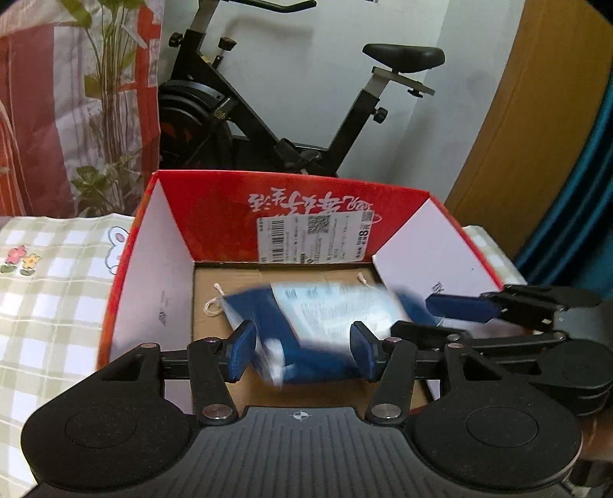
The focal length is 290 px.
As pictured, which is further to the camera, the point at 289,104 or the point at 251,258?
the point at 289,104

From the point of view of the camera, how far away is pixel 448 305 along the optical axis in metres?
0.20

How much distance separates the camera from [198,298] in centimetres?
28.8

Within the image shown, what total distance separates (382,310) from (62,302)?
1.096 ft

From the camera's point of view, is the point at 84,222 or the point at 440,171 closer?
the point at 84,222

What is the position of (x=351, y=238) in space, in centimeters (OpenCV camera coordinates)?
(5.7, -2.5, 33.3)

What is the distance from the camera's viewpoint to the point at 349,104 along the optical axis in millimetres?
1019

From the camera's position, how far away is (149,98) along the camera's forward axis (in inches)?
24.80

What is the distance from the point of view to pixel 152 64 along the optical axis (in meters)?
0.57

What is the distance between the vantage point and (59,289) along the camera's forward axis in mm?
249

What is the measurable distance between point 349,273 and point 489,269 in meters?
0.17

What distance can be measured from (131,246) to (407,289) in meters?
0.27

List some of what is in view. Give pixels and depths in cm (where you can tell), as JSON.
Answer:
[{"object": "open red cardboard box", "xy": [306, 213], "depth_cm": 29.7}, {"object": "white printed label", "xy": [325, 326], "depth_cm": 16.7}, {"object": "exercise bike", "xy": [249, 117], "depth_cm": 83.4}, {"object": "blue curtain", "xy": [583, 185]}]

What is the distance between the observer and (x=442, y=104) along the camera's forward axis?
0.79 meters

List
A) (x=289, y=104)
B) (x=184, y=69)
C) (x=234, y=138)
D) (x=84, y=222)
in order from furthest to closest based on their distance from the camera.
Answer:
(x=289, y=104)
(x=234, y=138)
(x=184, y=69)
(x=84, y=222)

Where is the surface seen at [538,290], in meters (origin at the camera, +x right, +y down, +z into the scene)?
(0.178, 0.024, 0.160)

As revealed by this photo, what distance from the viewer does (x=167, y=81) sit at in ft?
2.38

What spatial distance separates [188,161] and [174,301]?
0.83 meters
